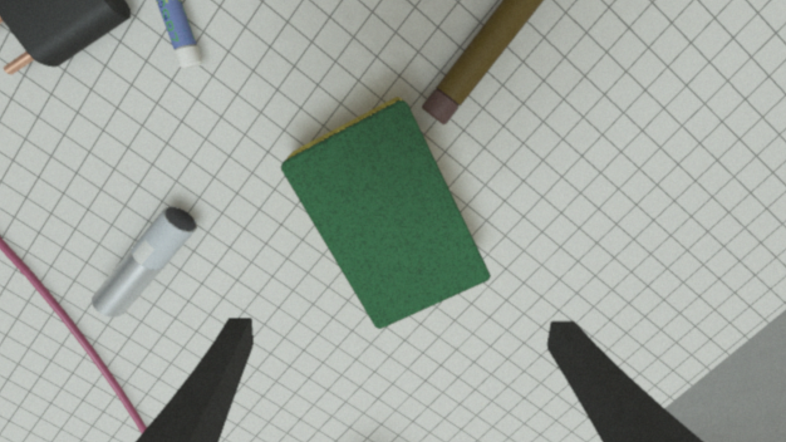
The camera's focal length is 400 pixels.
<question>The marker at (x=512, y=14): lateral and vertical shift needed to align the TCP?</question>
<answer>Right 0.055 m, up 0.083 m.</answer>
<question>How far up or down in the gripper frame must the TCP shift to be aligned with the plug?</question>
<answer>Up 0.086 m.</answer>
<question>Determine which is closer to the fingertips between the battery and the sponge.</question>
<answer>The sponge.</answer>
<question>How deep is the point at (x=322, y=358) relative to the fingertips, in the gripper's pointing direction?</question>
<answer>0.114 m.</answer>
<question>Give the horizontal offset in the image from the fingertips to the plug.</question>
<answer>Left 0.137 m.</answer>
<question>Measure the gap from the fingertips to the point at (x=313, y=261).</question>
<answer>0.127 m.</answer>
